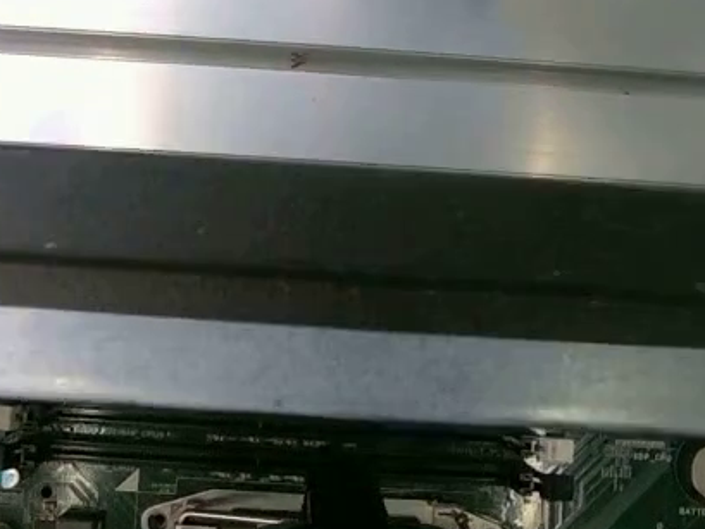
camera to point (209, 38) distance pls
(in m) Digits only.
0.227
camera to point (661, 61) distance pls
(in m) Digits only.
0.242
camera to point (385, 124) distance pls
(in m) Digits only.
0.231
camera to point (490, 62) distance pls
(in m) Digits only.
0.237
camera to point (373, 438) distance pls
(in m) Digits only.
0.197
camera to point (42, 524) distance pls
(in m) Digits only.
0.187
